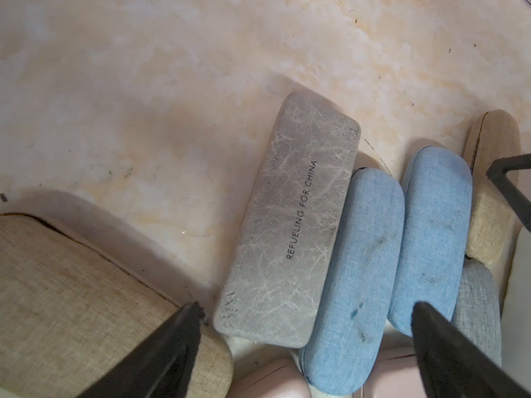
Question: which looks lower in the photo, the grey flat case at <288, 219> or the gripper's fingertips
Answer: The gripper's fingertips are lower in the photo.

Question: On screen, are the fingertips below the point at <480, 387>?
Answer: No.

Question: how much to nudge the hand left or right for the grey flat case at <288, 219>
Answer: About 1.0 cm to the left.

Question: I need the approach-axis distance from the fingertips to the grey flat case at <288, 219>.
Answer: The grey flat case at <288, 219>: 7.3 cm.

